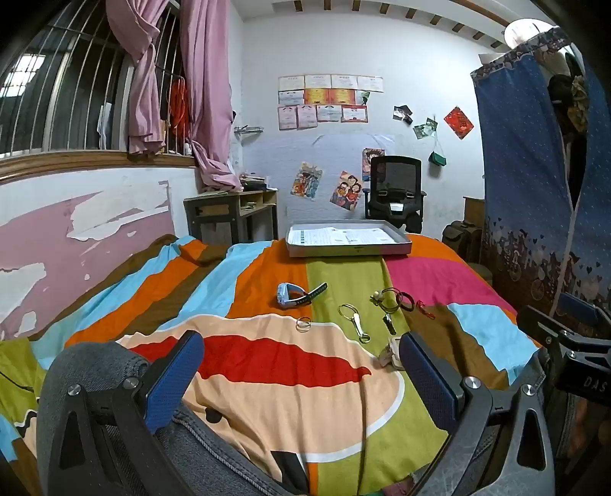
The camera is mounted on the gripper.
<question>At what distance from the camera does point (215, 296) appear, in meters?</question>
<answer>0.598 m</answer>
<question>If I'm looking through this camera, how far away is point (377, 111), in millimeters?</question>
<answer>2033 mm</answer>
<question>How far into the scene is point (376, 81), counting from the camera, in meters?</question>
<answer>1.899 m</answer>
